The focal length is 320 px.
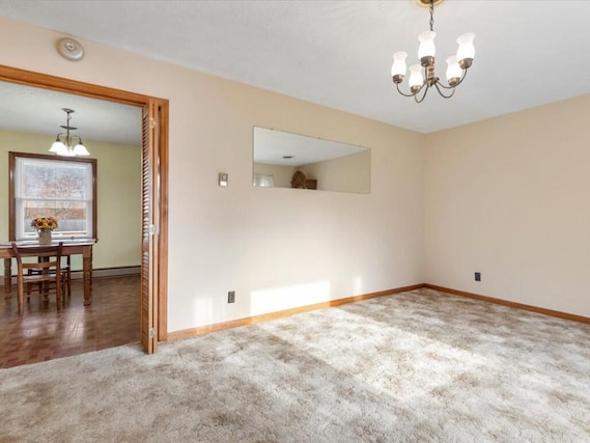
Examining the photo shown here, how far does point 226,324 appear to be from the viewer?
10.4 ft

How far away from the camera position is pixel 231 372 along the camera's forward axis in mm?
2278

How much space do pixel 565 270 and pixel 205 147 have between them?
4.16m

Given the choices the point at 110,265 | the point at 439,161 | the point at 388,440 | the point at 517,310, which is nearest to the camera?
the point at 388,440

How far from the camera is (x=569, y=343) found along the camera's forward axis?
9.21ft

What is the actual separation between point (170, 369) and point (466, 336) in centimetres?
261

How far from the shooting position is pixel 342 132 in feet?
13.3

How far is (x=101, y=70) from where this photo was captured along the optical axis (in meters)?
2.55

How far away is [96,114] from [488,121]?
5240 millimetres

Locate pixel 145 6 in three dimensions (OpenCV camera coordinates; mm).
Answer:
(-981, -1414, 2094)

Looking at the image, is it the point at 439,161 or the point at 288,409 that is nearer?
the point at 288,409

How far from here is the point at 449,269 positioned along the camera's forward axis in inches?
185

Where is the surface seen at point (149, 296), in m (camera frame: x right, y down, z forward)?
(-1.20, 0.62, 2.63)

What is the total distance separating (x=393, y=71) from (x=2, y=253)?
469 centimetres

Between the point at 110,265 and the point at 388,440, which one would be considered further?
the point at 110,265

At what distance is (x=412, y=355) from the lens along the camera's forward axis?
257 cm

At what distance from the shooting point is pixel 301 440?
1.60 metres

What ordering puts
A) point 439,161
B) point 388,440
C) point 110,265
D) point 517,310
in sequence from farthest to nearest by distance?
1. point 110,265
2. point 439,161
3. point 517,310
4. point 388,440

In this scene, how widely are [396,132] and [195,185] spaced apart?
311 centimetres

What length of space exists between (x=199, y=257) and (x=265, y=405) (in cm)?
154

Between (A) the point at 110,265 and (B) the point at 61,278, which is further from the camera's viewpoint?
(A) the point at 110,265

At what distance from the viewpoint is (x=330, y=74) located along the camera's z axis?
3005mm

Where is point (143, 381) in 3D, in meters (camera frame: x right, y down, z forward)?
(-1.03, 1.08, 2.16)
